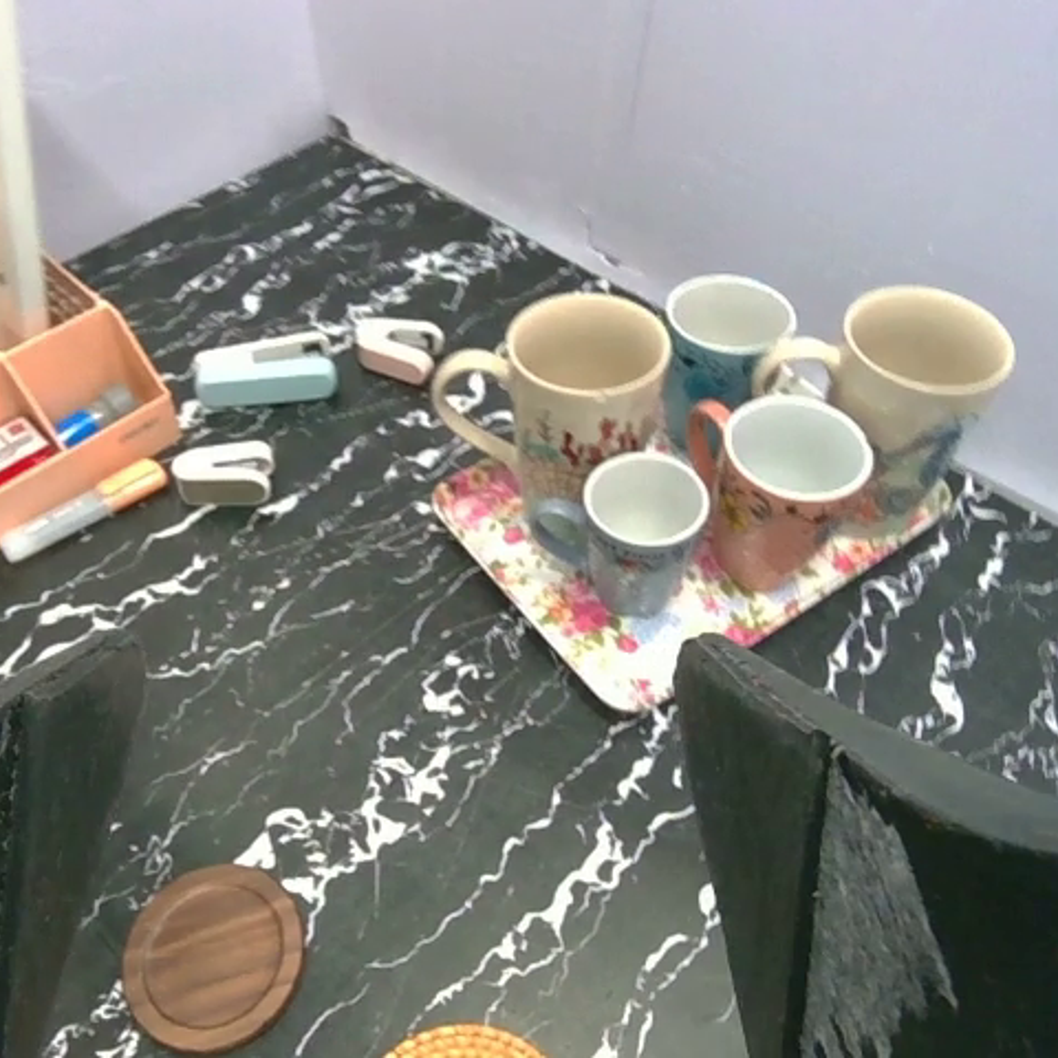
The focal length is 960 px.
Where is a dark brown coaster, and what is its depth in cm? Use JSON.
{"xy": [214, 942], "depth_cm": 47.0}
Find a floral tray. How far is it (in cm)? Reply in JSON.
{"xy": [618, 651], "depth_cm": 57.6}
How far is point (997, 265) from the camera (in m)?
0.598
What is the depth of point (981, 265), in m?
0.605
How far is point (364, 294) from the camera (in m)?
0.818
